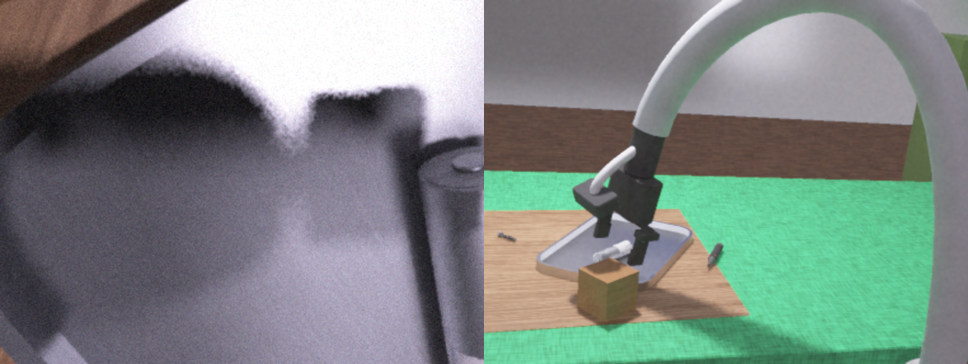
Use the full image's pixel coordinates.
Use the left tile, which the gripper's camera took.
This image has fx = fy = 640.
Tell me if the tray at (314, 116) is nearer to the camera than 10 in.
Yep
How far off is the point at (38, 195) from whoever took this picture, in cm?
13.2 cm
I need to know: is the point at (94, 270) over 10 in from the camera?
Nope
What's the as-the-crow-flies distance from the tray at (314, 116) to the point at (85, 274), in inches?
2.3 in
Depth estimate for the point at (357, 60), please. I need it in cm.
12.7 cm
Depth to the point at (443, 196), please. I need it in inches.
4.7 in
